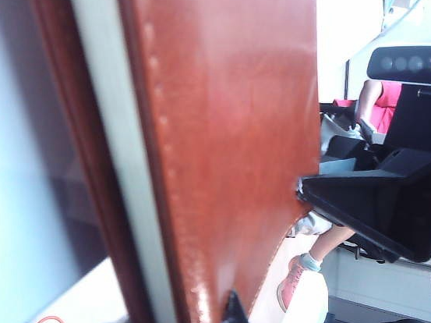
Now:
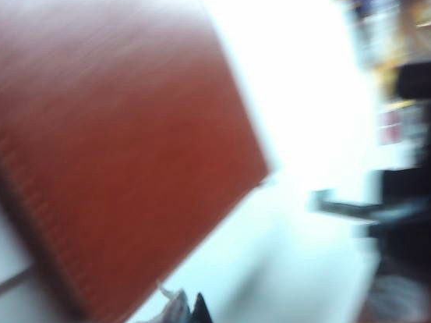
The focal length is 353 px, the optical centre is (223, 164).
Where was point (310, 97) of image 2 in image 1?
out of view
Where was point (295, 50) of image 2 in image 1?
out of view
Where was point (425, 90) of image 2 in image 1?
moved
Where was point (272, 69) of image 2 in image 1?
out of view
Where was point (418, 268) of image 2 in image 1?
moved
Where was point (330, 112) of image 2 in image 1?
out of view
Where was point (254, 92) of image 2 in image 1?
out of view
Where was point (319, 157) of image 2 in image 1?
out of view
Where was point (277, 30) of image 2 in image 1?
out of view
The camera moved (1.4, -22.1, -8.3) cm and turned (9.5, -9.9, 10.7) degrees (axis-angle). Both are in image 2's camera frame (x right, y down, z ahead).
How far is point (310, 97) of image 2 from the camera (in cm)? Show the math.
In image 1: out of view, so can't triangulate
Depth by eye ≈ 43.6 cm
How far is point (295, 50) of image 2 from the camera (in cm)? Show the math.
In image 1: out of view, so can't triangulate
Depth by eye ≈ 42.4 cm
